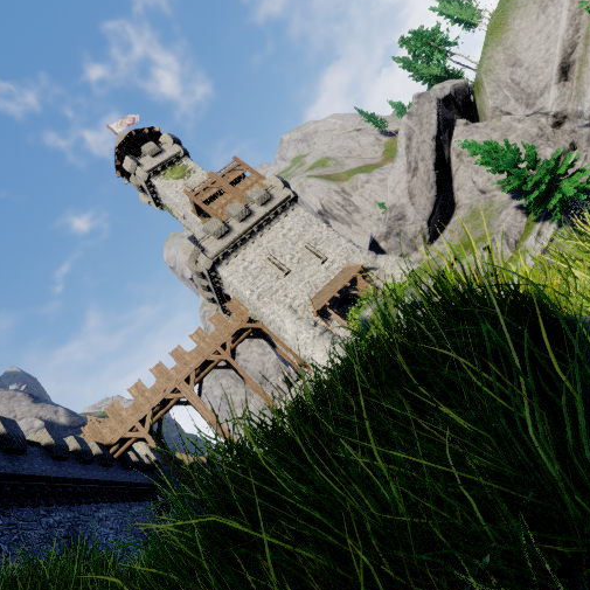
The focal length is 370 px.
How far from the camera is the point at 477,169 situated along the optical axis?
35.4m

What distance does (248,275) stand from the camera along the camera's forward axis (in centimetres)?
3077

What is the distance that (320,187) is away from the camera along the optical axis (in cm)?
6345

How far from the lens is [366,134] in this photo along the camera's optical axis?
70441 millimetres

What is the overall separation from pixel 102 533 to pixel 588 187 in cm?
3530

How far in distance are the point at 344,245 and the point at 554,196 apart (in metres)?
15.7

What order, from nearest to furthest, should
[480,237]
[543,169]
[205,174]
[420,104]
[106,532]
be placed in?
[106,532] < [543,169] < [480,237] < [420,104] < [205,174]

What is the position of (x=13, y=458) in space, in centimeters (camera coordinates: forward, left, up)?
(1762, 1282, -737)

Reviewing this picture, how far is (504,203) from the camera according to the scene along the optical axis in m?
32.8

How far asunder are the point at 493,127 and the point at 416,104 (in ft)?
25.1

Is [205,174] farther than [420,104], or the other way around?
[205,174]

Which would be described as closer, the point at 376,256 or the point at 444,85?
the point at 376,256

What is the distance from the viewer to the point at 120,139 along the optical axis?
1671 inches

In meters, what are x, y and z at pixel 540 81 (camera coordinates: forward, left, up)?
(31.55, -21.57, 18.86)

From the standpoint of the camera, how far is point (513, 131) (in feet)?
109

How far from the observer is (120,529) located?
22949mm

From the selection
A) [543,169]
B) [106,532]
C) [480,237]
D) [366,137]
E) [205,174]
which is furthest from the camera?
[366,137]

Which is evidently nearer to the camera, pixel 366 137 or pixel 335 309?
pixel 335 309

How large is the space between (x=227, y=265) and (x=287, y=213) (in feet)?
24.8

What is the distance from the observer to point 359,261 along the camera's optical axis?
103 ft

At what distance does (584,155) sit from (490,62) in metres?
13.2

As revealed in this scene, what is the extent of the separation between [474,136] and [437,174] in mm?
5047

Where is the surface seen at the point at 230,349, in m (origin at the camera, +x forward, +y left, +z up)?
(31.24, 5.29, -4.40)
